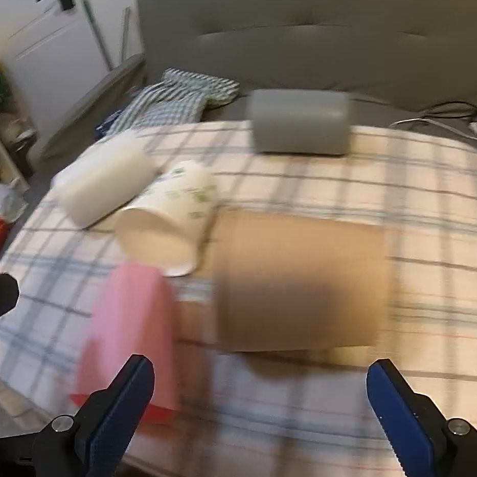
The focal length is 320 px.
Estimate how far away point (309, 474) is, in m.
0.156
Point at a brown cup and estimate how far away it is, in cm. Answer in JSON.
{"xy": [296, 284], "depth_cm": 14.8}
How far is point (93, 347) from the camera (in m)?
0.164
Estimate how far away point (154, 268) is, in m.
0.206
